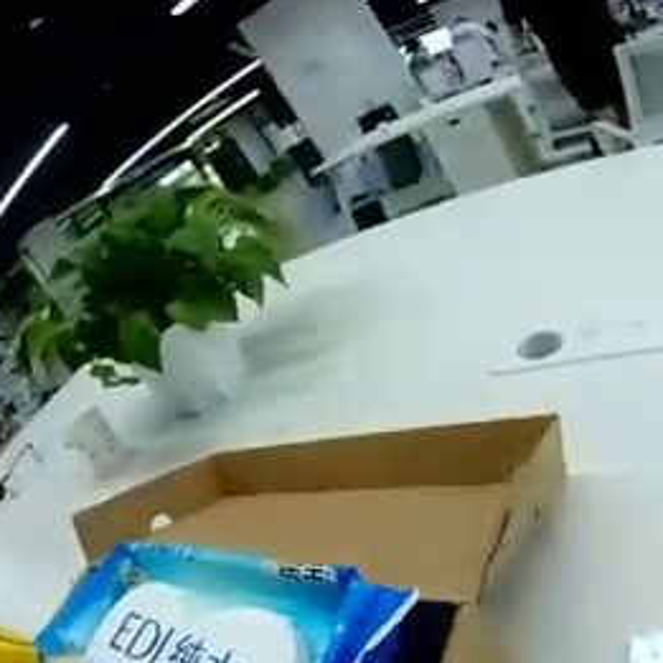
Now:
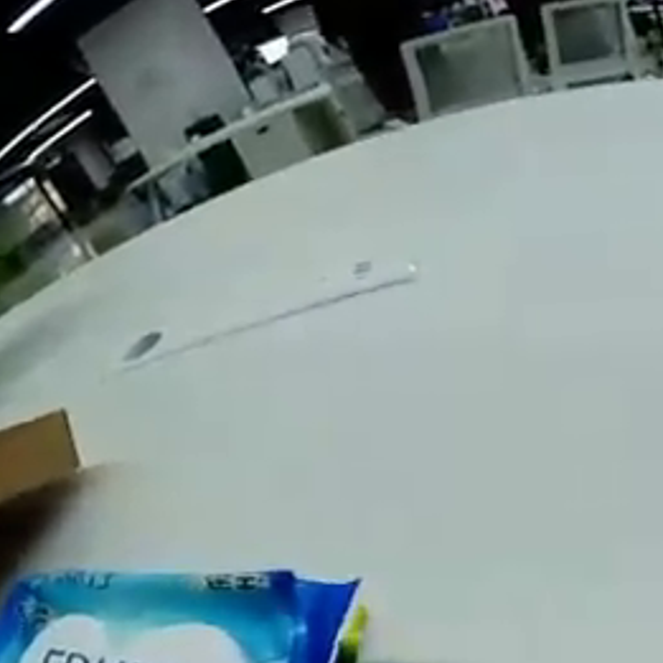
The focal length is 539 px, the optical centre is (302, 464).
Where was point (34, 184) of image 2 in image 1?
[191, 167]
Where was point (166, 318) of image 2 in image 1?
[543, 318]
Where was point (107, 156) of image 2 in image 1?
[268, 142]
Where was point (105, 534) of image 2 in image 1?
[637, 559]
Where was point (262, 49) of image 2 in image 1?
[424, 39]
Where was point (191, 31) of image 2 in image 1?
[357, 19]
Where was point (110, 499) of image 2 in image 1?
[618, 519]
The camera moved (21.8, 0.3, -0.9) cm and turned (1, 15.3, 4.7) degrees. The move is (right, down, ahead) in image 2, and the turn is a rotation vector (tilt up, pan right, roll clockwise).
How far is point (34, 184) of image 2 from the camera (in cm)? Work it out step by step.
Same point in image 1: (191, 167)
Lens distortion: too large to triangulate
Estimated depth ≈ 491.7 cm
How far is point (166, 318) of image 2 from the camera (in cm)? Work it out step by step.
Same point in image 1: (543, 318)
Lens distortion: too large to triangulate
Estimated depth ≈ 50.2 cm
